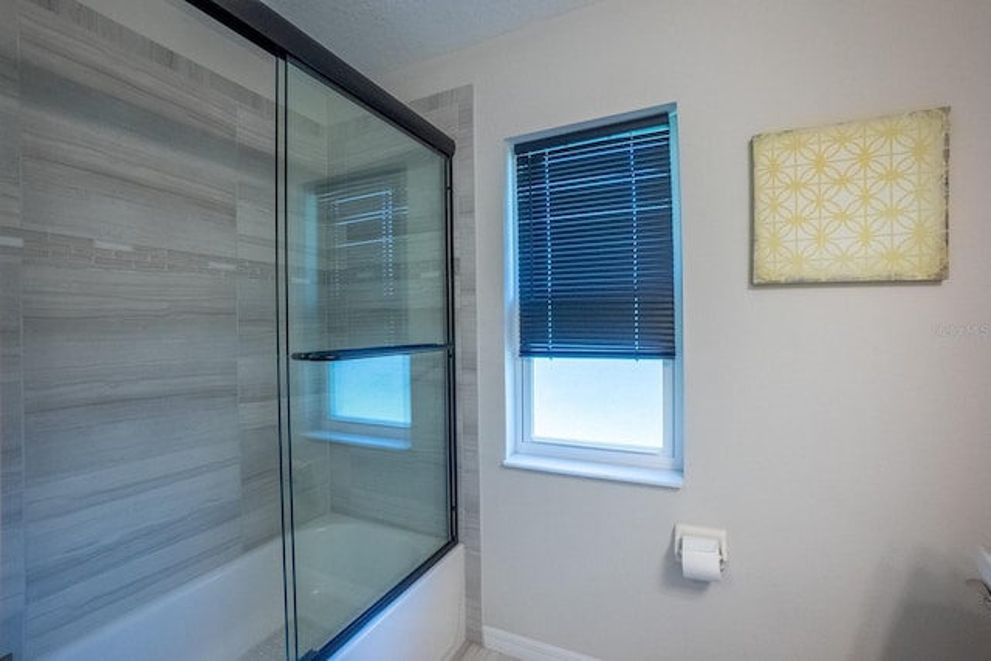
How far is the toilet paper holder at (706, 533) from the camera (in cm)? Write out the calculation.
Endpoints: (672, 540), (727, 549)
Physical span ≈ 19.0 cm
Apparent span = √((727 − 672)² + (549 − 540)²) = 56 px
Focal length ≈ 400 px
Distance from the camera = focal length × physical span ÷ apparent span = 400 × 19.0 ÷ 56 = 135.7 cm
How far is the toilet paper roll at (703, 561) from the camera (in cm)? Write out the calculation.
Endpoints: (701, 536), (702, 581)
Physical span ≈ 14.5 cm
Apparent span = √((702 − 701)² + (581 − 536)²) = 45 px
Distance from the camera = focal length × physical span ÷ apparent span = 400 × 14.5 ÷ 45 = 128.9 cm
